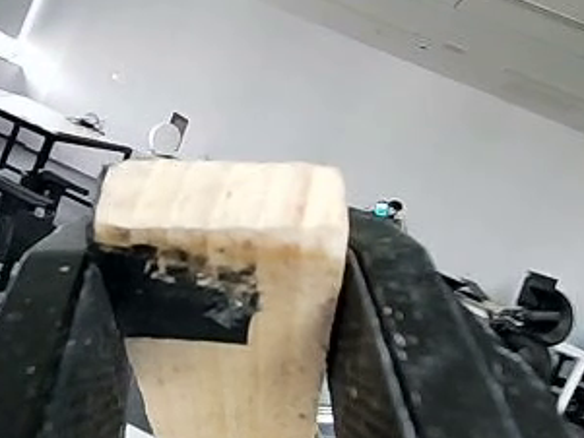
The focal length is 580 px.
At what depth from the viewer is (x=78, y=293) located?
65mm

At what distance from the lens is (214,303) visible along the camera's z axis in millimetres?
78

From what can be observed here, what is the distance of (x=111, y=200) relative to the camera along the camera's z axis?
0.075 m

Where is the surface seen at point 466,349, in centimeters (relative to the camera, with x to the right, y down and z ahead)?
(1.7, 1.3, 6.4)

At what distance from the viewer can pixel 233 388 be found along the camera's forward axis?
0.299ft

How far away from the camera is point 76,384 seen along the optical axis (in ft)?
0.199

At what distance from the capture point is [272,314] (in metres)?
0.080

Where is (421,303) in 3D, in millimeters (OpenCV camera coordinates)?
(14, 9, 67)

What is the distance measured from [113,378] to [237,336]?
1.8 cm

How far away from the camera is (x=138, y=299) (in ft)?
0.251

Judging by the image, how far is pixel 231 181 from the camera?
0.079 metres

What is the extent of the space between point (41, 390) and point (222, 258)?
2.7cm

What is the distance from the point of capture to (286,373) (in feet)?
0.290

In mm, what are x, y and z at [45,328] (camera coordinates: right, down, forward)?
(-26, 12, 60)
